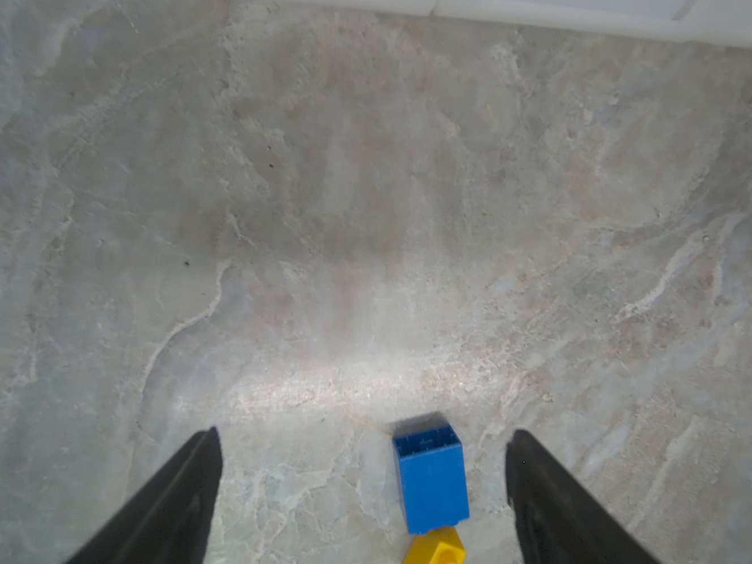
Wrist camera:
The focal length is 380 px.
### If you rotated this photo by 180 degrees, would the blue brick at (425, 452) be the higher of the two, compared with the yellow lego at (440, 539)?
[A] no [B] yes
A

### If the picture were mirrored top-to-bottom, would the blue brick at (425, 452) then sit nearer the top edge than the yellow lego at (440, 539)?
[A] yes [B] no
B

